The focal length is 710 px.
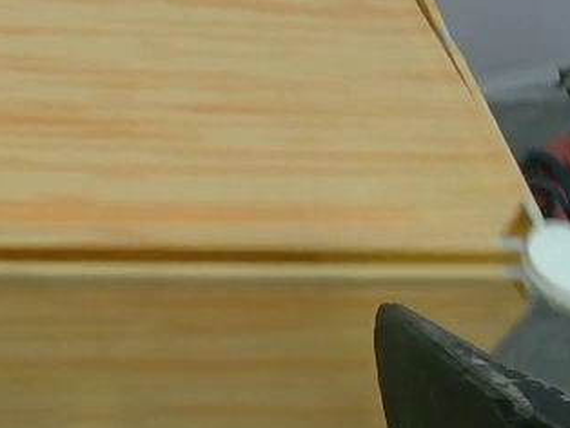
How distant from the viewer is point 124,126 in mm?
290

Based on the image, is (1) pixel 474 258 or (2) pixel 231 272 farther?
(1) pixel 474 258

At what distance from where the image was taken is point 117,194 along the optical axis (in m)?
0.26

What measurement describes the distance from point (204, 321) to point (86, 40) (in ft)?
0.48

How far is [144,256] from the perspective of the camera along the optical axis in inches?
9.95

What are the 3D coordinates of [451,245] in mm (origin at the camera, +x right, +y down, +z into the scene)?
(63, 12, 285)

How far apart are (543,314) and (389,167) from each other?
0.43m

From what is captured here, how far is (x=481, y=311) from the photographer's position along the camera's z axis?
30.8 centimetres

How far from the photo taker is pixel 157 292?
0.26 m

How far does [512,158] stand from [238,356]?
149 mm

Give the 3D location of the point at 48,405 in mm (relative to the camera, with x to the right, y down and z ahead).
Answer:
(-113, 92, 325)

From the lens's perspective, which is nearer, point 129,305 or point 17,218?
point 17,218

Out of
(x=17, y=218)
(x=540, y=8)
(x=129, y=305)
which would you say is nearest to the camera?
(x=17, y=218)

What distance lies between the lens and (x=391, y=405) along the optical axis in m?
0.14

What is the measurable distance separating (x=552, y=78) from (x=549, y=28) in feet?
0.29

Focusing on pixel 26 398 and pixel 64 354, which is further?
pixel 26 398

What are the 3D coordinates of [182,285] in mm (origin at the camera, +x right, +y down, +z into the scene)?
(-39, 27, 262)

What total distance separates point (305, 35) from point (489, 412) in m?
0.29

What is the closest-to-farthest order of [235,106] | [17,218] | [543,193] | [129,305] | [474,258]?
[17,218] → [129,305] → [474,258] → [235,106] → [543,193]

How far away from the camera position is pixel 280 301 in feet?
0.92

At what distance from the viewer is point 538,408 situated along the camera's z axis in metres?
0.09

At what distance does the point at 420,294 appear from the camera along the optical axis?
0.29m

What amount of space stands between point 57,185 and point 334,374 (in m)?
0.16
